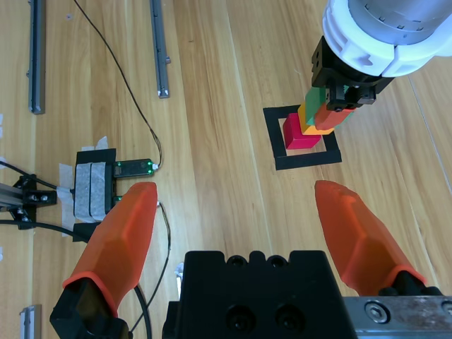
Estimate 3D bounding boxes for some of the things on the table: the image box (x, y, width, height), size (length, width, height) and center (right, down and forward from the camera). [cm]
1. red block: [282, 113, 39, 37]; [5.4, 3.1, 4.4]; [10.1, -4.6, 40.0] cm
2. black electronic device: [73, 148, 82, 70]; [11.2, 9.6, 2.0]; [-15.5, 1.2, 38.3] cm

